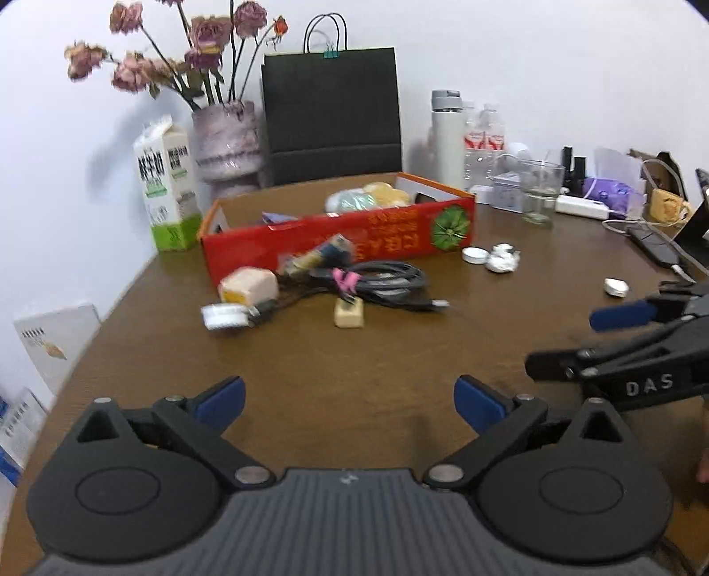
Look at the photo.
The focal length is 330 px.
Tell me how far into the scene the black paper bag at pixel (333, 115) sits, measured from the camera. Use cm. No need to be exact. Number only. 55
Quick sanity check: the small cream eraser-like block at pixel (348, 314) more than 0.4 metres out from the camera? nope
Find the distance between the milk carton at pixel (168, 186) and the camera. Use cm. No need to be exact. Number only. 45
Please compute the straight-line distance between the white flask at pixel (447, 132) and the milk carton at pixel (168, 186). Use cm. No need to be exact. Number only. 51
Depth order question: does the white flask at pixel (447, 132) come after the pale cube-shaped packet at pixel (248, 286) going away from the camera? yep
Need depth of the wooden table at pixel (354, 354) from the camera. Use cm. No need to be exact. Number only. 25
